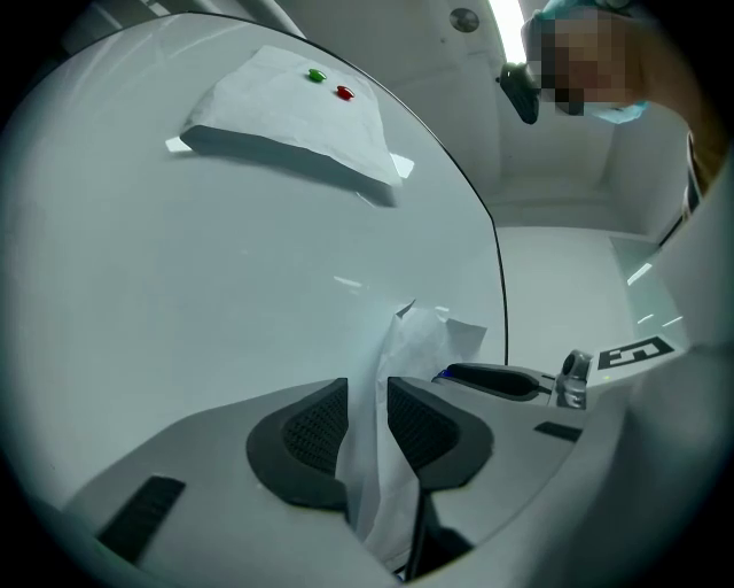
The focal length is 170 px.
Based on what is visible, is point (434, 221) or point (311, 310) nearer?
point (311, 310)

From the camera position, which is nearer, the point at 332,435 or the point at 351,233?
the point at 332,435

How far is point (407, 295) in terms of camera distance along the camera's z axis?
0.509ft

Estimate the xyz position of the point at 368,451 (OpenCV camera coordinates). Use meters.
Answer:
(0.000, 0.114, 0.099)

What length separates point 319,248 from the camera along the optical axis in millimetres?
111

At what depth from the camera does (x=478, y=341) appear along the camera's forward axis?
0.216 meters

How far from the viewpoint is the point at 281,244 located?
0.315 feet

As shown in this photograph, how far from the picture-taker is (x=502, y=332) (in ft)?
1.176

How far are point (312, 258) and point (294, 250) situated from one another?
0.013 metres

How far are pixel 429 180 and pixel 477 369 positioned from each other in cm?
27.7

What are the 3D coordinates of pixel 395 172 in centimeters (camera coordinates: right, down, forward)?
(3.0, -13.5, 16.9)

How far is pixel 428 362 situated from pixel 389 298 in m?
0.073

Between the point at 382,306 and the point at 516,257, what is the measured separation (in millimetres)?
1694

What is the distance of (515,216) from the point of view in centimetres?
139.2

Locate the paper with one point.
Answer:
(385,459)

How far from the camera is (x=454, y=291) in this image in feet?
0.707

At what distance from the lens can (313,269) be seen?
0.349 ft

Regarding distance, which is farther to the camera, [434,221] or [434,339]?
[434,221]
